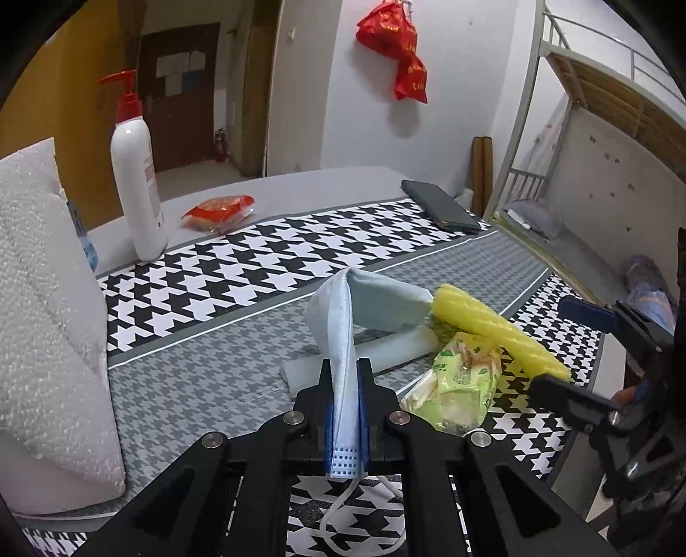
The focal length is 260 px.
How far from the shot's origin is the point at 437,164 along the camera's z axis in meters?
1.65

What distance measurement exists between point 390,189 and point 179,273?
0.35m

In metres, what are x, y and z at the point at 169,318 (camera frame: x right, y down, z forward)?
(-0.139, 0.016, 0.175)

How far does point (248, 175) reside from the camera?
2.42 meters

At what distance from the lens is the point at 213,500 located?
1.82 inches

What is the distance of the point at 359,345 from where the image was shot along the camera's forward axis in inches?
6.70

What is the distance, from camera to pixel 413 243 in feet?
0.97

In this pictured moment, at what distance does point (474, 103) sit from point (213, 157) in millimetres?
3159

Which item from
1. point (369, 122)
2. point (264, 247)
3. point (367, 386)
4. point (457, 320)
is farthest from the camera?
point (369, 122)

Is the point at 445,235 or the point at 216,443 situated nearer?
the point at 216,443

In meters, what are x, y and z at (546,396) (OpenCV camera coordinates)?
(0.094, 0.046, 0.090)

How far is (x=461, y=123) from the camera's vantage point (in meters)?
1.48

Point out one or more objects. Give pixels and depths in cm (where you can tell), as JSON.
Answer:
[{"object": "face mask", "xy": [343, 343], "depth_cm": 10.2}, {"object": "counter", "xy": [180, 386], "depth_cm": 13.9}, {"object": "bunk bed", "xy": [600, 98]}]

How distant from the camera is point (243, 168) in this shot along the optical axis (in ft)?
7.80

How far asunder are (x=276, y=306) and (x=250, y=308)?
2.1 cm

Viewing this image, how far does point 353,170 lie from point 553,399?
494mm

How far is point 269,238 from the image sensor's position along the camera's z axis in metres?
0.27
